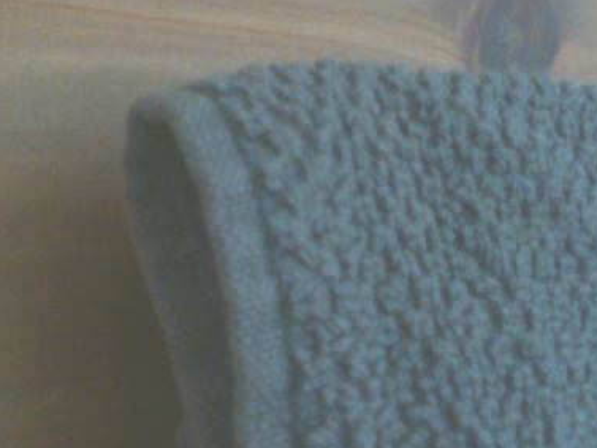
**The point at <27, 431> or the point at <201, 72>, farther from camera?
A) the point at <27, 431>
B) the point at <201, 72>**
B

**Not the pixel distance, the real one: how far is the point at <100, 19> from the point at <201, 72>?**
1.8 cm

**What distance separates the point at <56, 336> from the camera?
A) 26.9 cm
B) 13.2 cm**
B

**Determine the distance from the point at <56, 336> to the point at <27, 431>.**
1.3 cm

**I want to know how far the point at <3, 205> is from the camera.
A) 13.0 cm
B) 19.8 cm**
A

